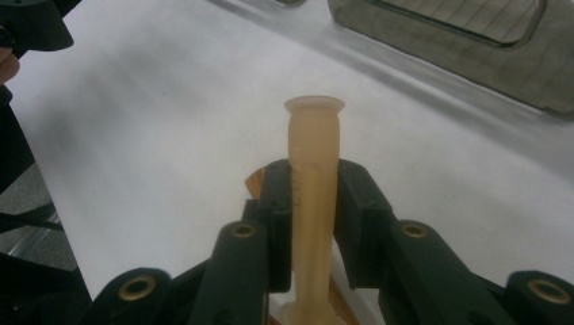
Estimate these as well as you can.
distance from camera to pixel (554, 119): 13 cm
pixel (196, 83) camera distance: 23 cm
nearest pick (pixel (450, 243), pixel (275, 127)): pixel (450, 243)
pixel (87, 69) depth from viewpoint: 29 cm
